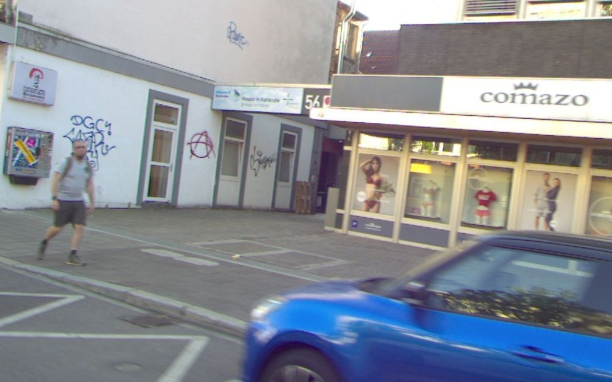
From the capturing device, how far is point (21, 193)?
1440 cm

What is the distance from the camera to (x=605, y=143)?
11.4 m

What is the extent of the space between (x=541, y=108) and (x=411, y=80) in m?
3.04

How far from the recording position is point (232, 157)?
66.2 feet

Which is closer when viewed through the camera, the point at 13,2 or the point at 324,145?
the point at 13,2

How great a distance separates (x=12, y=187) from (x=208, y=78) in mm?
6570

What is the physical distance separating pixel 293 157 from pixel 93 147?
27.2 feet

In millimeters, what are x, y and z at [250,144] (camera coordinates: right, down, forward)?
(-1836, -1510, 20307)

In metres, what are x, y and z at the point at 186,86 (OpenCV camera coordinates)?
(-3.46, -2.96, 17.83)

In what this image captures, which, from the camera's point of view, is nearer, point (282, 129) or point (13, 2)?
point (13, 2)

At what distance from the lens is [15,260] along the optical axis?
8.87 meters

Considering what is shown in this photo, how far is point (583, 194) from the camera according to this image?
12094mm

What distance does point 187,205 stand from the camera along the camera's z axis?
1844 centimetres

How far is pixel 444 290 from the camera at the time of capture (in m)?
3.33

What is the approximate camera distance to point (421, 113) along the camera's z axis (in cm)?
1310

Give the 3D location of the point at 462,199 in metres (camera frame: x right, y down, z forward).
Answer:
(3.79, 0.19, 13.80)

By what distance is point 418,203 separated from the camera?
14949 millimetres

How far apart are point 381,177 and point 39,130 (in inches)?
324

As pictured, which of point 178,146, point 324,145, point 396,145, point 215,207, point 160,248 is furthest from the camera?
point 324,145

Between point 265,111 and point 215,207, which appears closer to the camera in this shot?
point 265,111

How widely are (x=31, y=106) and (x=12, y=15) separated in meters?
1.95

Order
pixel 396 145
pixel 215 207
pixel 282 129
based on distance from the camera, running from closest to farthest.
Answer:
pixel 396 145 < pixel 215 207 < pixel 282 129

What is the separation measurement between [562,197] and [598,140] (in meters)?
1.66
